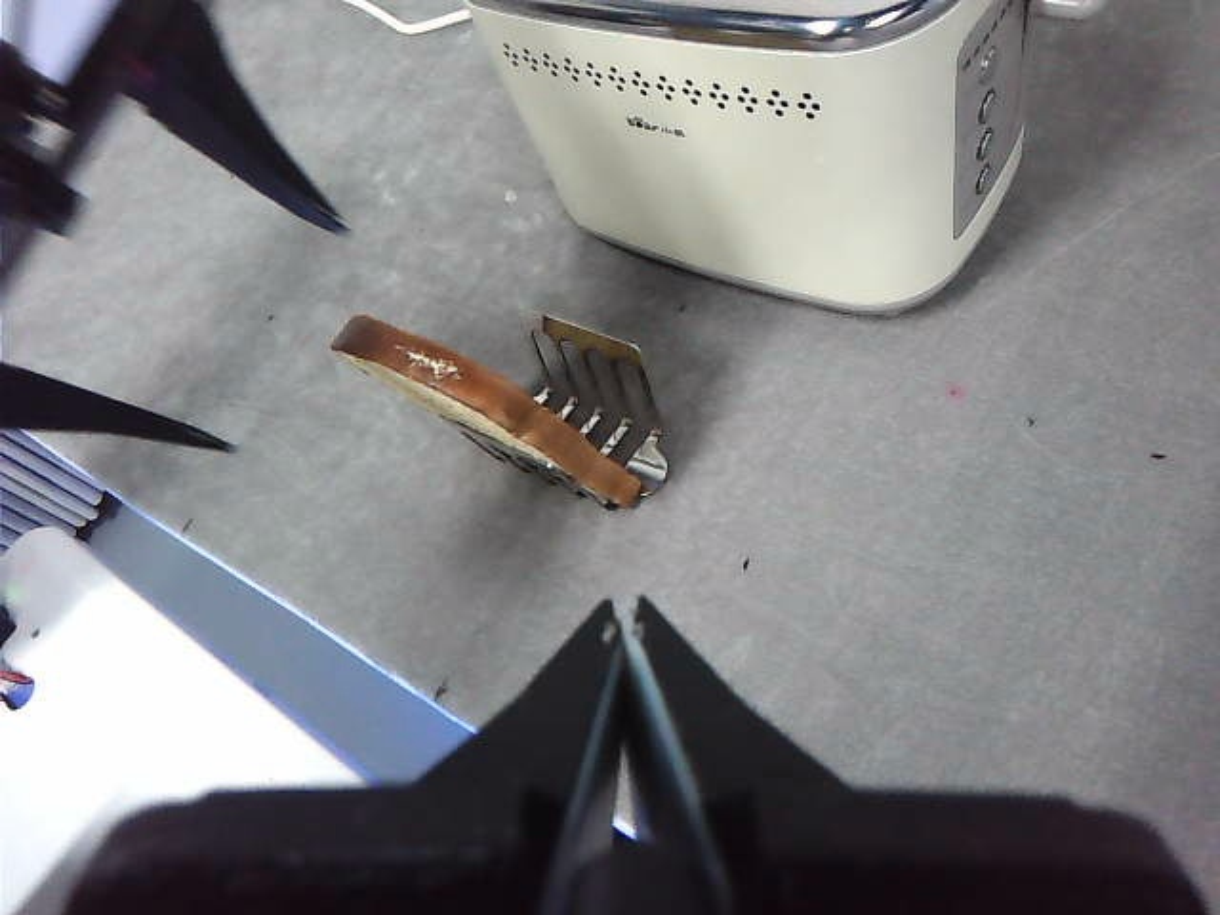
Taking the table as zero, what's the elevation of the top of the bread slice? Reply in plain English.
Measured up from the table, the highest point of the bread slice is at 168 mm.

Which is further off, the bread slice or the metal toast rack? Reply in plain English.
Depth comparison of the bread slice and the metal toast rack: the farther is the metal toast rack.

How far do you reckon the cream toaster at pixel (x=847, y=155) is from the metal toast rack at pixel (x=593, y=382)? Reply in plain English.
Between the cream toaster at pixel (x=847, y=155) and the metal toast rack at pixel (x=593, y=382), the distance is 182 mm.

